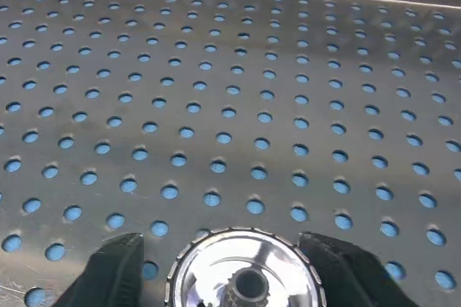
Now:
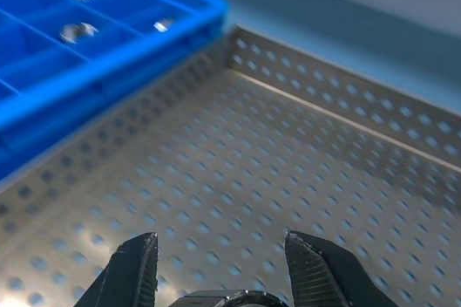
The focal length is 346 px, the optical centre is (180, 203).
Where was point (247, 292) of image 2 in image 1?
on the gripper
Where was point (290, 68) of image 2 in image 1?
out of view
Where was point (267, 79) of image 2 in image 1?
out of view
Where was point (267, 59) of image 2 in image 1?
out of view
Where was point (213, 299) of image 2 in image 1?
on the gripper
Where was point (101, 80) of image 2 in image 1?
out of view
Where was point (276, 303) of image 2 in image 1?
on the gripper
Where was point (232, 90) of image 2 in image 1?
out of view
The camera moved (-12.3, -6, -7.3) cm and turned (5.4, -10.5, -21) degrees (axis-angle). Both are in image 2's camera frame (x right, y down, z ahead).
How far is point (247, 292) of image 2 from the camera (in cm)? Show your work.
Same point in image 1: it moves with the camera, so can't triangulate
Estimated depth ≈ 8.6 cm
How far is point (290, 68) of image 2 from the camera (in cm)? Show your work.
Same point in image 1: out of view, so can't triangulate
Estimated depth ≈ 33.1 cm
